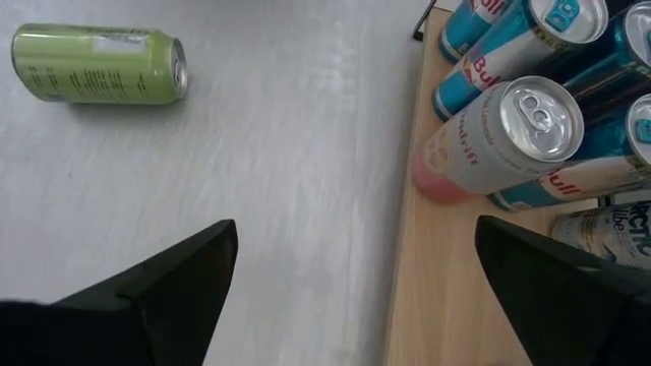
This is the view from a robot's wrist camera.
> Relative to the gripper's fingertips, which is farther away, the pink can at [510, 138] or the green can at [79, 64]?
green can
> Using the white can at [606, 232] as the origin, is the green can at [79, 64] up or down along the image's vertical axis?
up
> Reply with right or left: which side of the green can at [79, 64] is the white can at [606, 232] on in the image?
right
